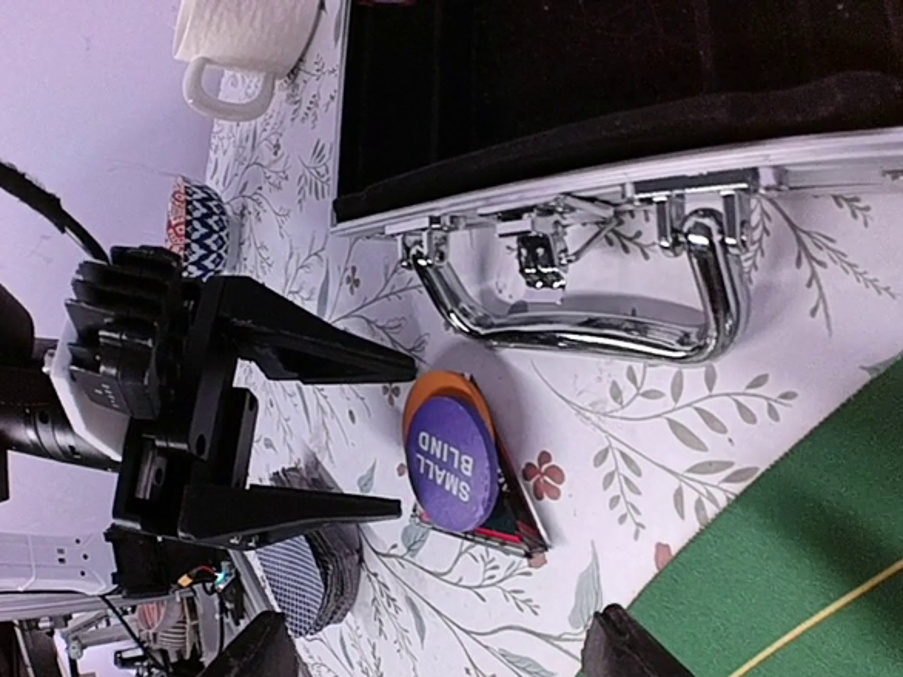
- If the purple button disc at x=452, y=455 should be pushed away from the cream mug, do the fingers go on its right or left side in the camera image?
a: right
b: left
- b
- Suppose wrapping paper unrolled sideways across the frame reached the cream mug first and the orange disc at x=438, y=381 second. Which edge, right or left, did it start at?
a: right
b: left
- b
